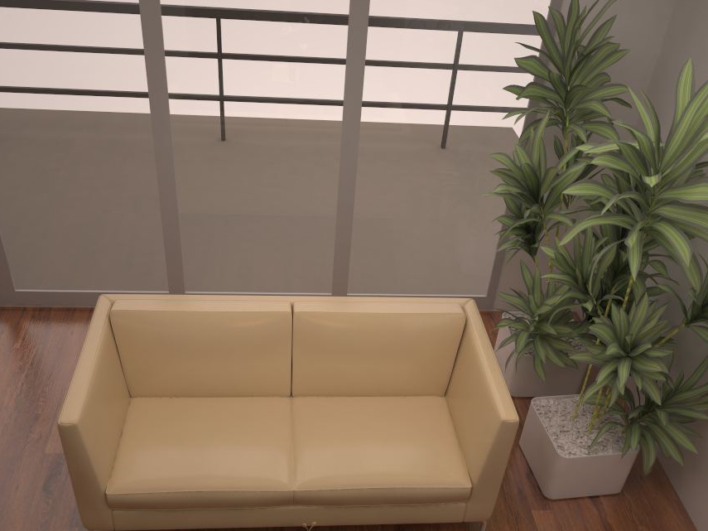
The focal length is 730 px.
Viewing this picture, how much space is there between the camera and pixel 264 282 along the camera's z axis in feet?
15.1

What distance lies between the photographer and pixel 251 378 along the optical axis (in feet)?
11.0

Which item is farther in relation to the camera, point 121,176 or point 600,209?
point 121,176

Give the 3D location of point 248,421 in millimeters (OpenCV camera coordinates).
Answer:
(-478, 704, 3262)

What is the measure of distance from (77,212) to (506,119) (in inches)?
97.8

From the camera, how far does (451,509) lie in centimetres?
311

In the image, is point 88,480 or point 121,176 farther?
point 121,176

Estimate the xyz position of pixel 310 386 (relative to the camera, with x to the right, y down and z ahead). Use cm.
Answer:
(-20, 57, 343)

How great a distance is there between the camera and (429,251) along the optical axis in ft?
15.1

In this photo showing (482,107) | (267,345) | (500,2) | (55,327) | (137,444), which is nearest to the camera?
(137,444)

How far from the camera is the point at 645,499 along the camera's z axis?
3559 mm

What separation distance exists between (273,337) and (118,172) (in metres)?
1.52

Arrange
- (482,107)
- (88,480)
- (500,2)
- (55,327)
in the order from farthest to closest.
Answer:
(55,327), (482,107), (500,2), (88,480)

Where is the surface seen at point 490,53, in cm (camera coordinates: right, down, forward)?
(72, -110, 398)

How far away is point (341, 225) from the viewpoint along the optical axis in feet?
14.5

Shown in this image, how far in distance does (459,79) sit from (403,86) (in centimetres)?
30

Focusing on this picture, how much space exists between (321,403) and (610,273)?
57.4 inches

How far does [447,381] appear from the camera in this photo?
3.50 m

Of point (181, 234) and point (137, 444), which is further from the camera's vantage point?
point (181, 234)

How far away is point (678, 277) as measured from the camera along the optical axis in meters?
3.73

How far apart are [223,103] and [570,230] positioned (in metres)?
2.02

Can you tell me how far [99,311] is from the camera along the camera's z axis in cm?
325

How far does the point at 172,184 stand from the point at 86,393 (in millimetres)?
1686
